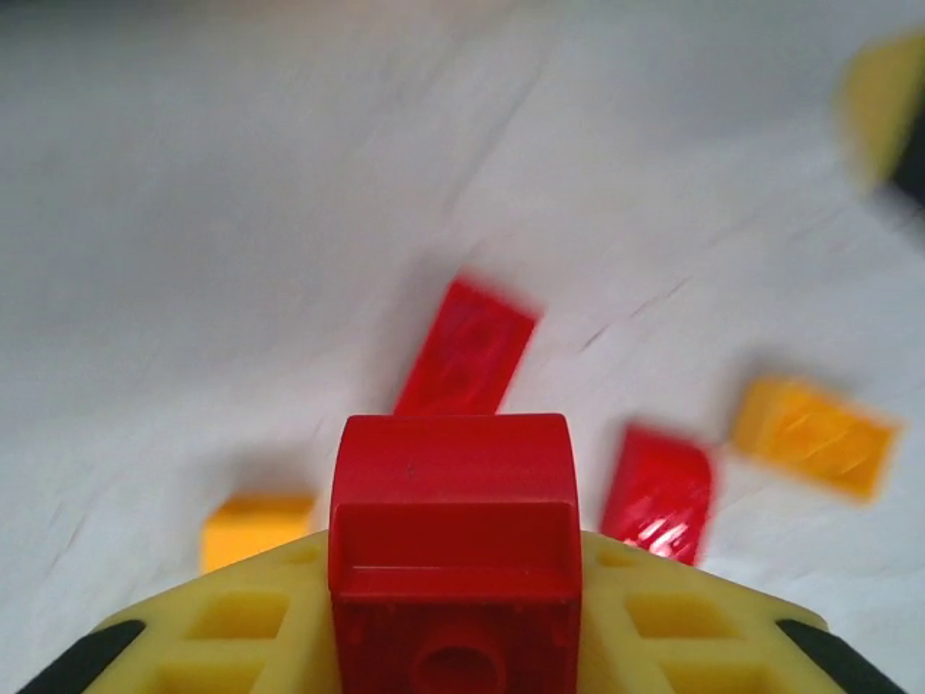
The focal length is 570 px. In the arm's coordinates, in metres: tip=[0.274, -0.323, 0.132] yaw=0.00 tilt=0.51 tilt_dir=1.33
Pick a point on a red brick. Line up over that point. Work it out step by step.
Red brick: pixel (455, 528)
Going straight down, the gripper lands at: (459, 563)
Offset right in the image ≈ -0.004 m
Offset up in the image ≈ 0.013 m
Image right, in the arm's axes = (cos(yaw), sin(yaw)) = (cos(0.00), sin(0.00)) = (1.000, 0.000)
Image up, in the arm's axes = (-sin(yaw), cos(yaw)) = (0.000, 1.000)
Move = offset right × image right + offset up × image up = -0.004 × (1.000, 0.000) + 0.013 × (0.000, 1.000) = (-0.004, 0.013) m
Target = tip + move = (0.274, -0.323) + (-0.004, 0.013) = (0.270, -0.310) m
Distance to move = √((-0.004)² + 0.013²) = 0.014 m
Lined up before moving (within 0.02 m)? 0.014 < 0.02, so yes
